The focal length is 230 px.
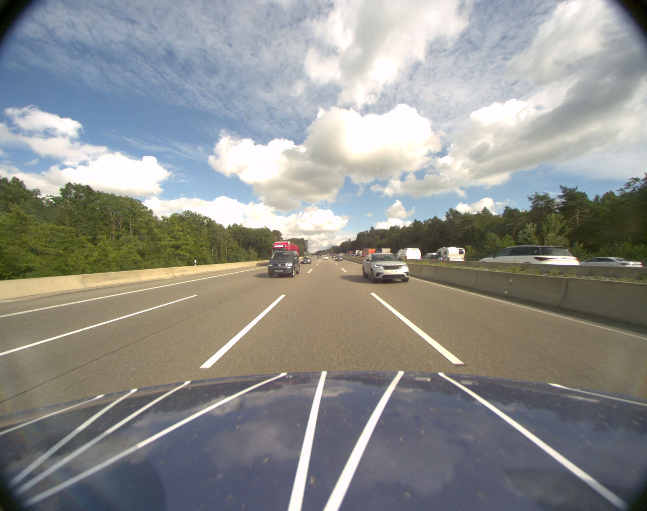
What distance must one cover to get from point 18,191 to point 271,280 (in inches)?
3022

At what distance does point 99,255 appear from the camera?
3564 cm

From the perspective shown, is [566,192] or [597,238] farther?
[566,192]

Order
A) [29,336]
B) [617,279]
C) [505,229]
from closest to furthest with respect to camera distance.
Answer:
[29,336], [617,279], [505,229]

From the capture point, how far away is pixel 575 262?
350 inches

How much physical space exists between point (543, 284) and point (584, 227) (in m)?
61.7

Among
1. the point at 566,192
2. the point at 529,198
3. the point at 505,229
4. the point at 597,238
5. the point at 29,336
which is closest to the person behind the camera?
the point at 29,336

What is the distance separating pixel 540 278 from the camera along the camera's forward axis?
7.38 meters

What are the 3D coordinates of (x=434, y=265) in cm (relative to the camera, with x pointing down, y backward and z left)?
(50, -1504, -725)

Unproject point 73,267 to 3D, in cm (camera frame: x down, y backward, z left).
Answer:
(124, -3063, 3396)

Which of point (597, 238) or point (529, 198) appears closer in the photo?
point (597, 238)

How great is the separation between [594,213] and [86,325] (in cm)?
7765

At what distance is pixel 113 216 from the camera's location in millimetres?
59872

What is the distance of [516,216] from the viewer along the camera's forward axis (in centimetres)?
6315

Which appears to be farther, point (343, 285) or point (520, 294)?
point (343, 285)

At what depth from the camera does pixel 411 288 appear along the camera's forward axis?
10.7 m

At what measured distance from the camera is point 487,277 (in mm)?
8858

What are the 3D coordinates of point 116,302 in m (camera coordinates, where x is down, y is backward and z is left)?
(1.78, -9.25, 8.46)

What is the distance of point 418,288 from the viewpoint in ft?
35.1

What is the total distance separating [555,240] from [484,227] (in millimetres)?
36033

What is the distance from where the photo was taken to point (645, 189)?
36836mm

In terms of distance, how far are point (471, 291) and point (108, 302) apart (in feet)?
48.1

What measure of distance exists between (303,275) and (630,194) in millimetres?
59792
